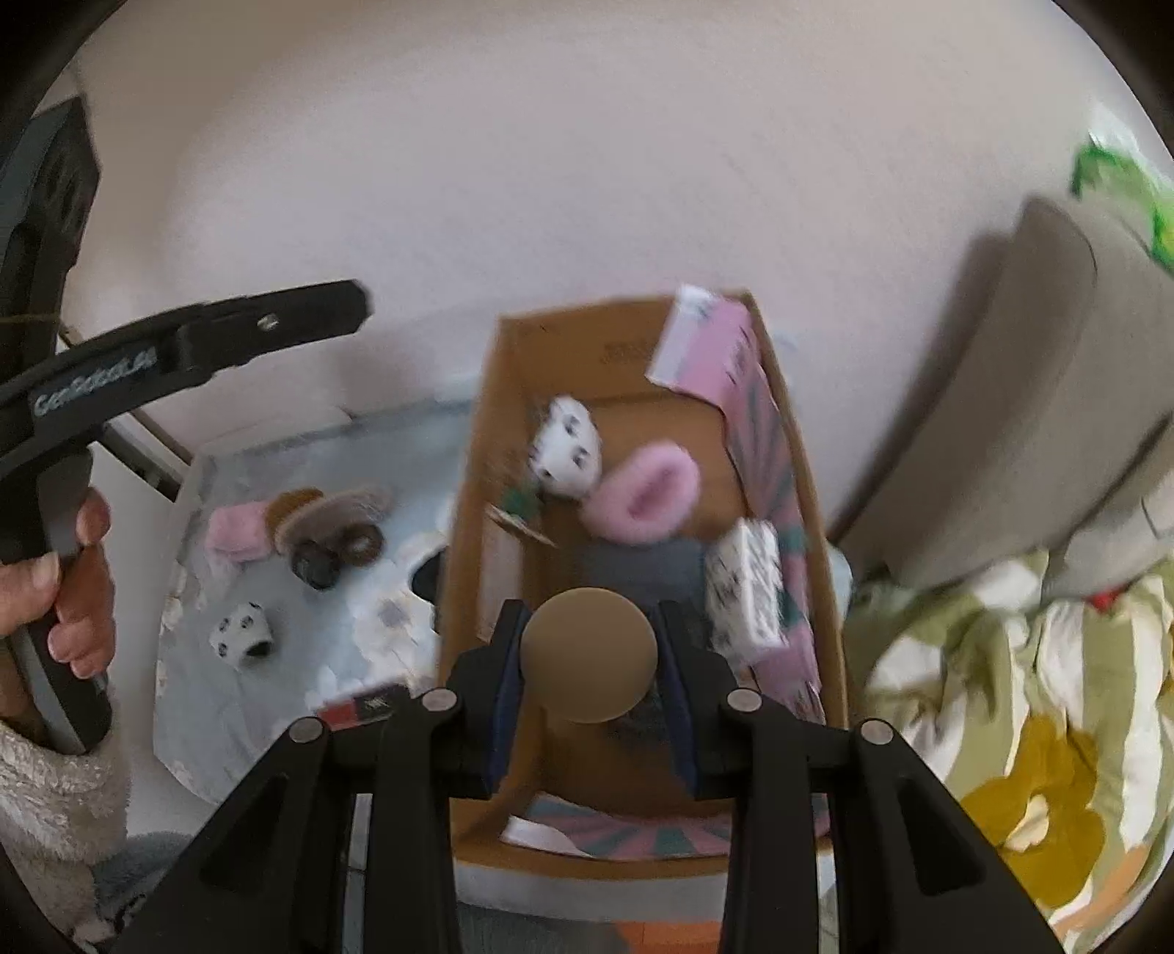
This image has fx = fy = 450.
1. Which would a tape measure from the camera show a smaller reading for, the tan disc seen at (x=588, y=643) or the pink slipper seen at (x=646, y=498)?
the tan disc
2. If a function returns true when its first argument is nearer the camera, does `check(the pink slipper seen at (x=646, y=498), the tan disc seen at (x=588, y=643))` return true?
no
